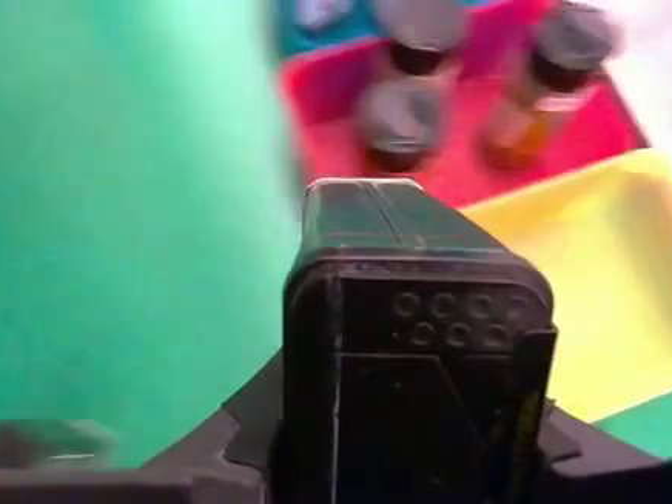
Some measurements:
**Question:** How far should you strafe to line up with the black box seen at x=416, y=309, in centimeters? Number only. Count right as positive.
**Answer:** 0.1

